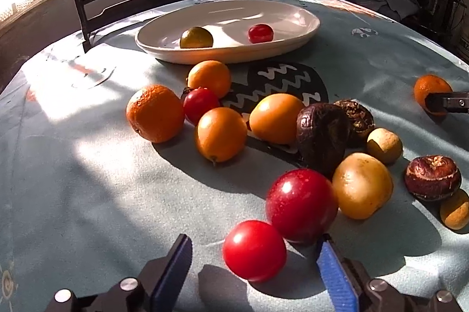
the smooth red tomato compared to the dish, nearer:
The smooth red tomato.
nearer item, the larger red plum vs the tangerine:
The larger red plum.
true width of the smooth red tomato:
3 cm.
